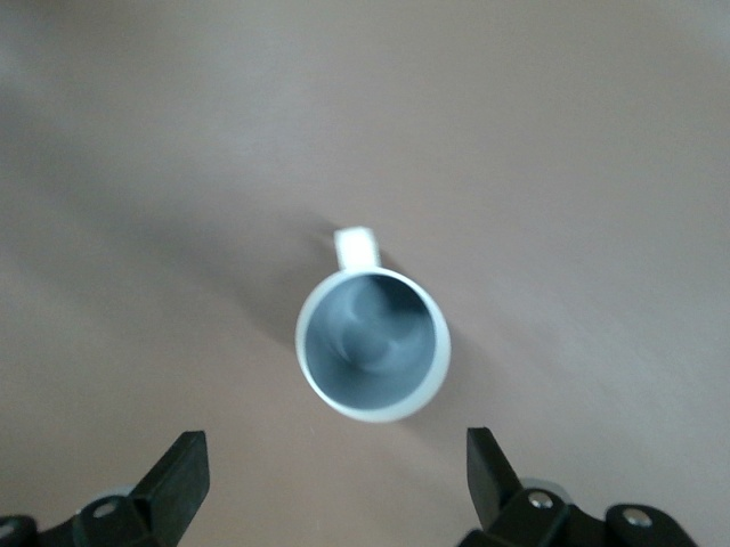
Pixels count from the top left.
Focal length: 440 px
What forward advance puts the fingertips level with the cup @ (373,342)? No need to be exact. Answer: 17 centimetres in the pointing direction.
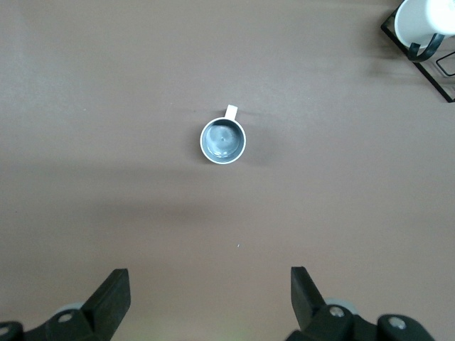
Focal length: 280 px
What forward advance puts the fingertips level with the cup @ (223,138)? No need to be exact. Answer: 40 centimetres in the pointing direction.
